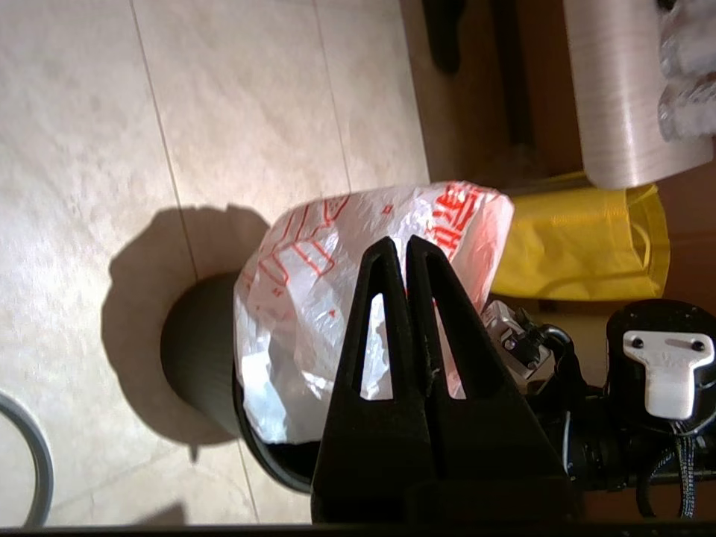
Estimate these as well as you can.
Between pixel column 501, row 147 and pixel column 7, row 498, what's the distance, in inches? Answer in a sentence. The actual distance between pixel column 501, row 147 and pixel column 7, row 498 is close to 42.2 in.
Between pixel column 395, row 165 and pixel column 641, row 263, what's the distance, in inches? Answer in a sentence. The actual distance between pixel column 395, row 165 and pixel column 641, row 263 is close to 17.4 in.
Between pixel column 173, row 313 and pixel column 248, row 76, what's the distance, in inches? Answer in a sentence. The actual distance between pixel column 173, row 313 and pixel column 248, row 76 is close to 13.8 in.
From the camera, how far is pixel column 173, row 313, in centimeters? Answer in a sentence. Pixel column 173, row 313 appears at a camera distance of 61.9 cm.
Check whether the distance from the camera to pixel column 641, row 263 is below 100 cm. Yes
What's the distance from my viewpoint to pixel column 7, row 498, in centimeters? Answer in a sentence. The camera sees pixel column 7, row 498 at a depth of 50.5 cm.
